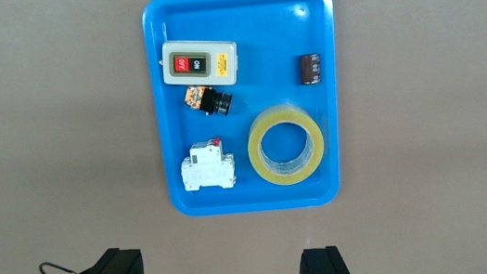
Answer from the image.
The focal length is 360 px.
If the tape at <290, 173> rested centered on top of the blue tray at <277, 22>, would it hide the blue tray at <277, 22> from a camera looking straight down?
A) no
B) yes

A

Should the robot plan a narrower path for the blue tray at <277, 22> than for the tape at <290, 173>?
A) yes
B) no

B

